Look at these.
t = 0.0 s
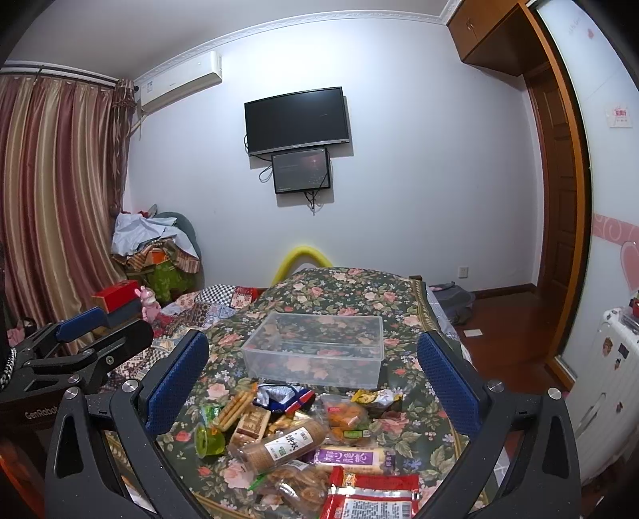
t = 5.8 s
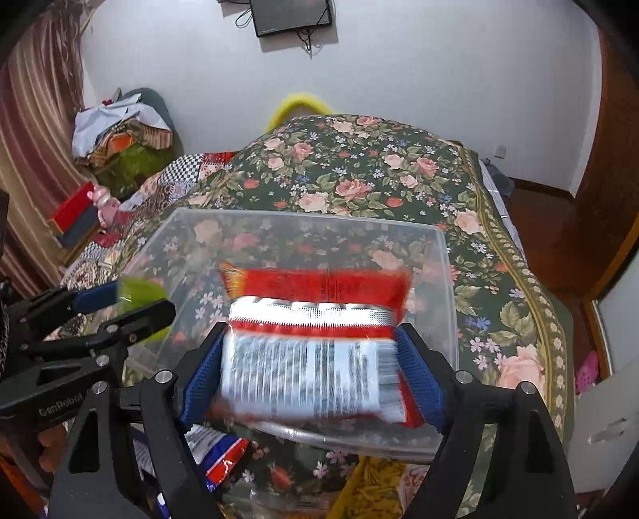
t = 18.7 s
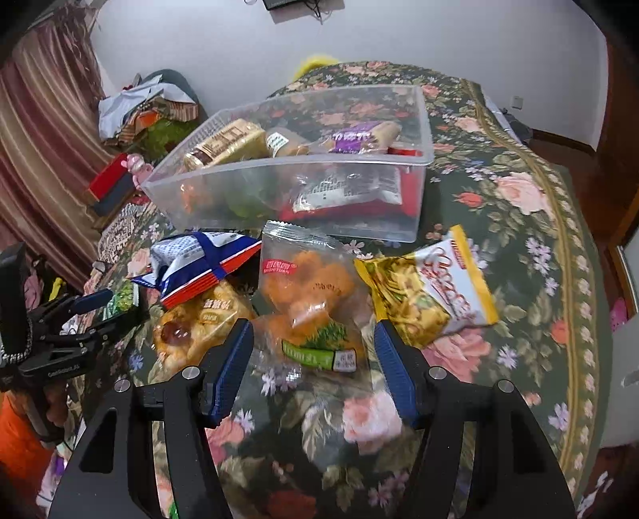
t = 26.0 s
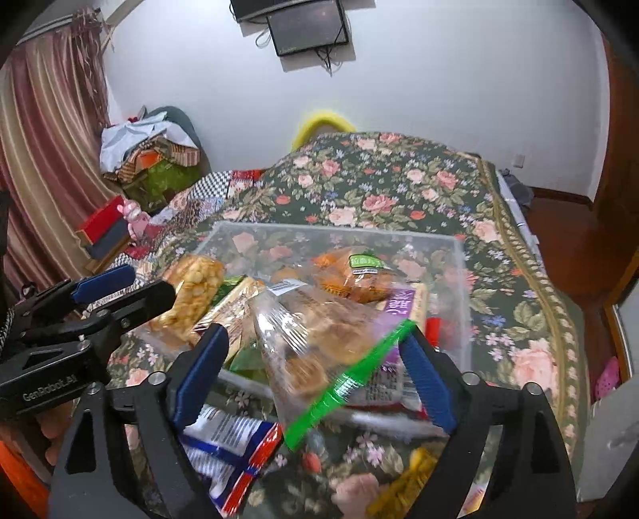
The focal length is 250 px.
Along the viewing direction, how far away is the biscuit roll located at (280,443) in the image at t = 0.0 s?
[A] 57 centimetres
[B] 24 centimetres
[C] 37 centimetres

B

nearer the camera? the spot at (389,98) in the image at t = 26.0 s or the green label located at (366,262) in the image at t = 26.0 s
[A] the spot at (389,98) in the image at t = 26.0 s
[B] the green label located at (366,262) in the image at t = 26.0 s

B

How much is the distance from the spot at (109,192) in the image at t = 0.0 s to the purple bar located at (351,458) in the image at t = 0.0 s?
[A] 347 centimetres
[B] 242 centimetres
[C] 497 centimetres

B

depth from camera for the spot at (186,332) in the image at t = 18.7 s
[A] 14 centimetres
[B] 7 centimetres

A

